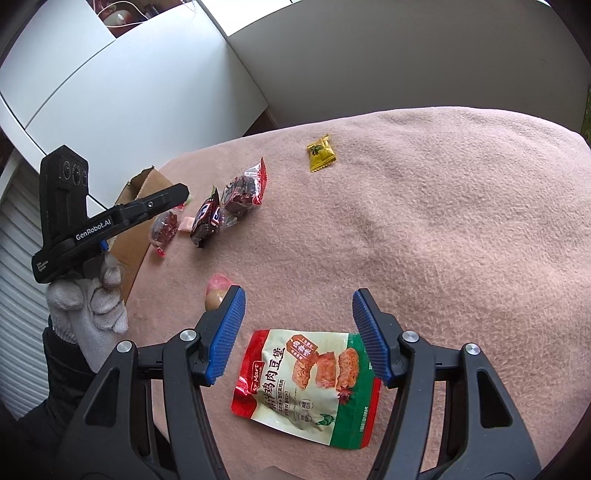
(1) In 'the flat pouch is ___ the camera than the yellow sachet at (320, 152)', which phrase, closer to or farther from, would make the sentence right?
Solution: closer to
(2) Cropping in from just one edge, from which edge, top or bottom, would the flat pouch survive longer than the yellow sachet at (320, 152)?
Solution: top
